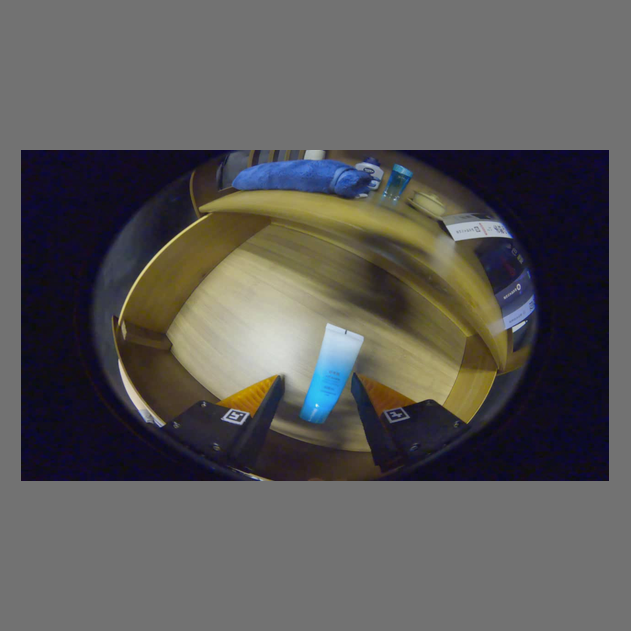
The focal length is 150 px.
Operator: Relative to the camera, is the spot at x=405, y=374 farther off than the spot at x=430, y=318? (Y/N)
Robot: N.
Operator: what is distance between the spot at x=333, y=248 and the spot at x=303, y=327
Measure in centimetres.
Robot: 16.1 centimetres.
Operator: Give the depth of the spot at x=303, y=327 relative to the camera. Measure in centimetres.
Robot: 18.1 centimetres.
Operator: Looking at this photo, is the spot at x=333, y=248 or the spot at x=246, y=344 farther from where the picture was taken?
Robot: The spot at x=333, y=248.
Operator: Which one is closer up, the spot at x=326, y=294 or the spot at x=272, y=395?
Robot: The spot at x=272, y=395.
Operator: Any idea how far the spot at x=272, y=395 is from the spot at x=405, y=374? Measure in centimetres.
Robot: 17.2 centimetres.
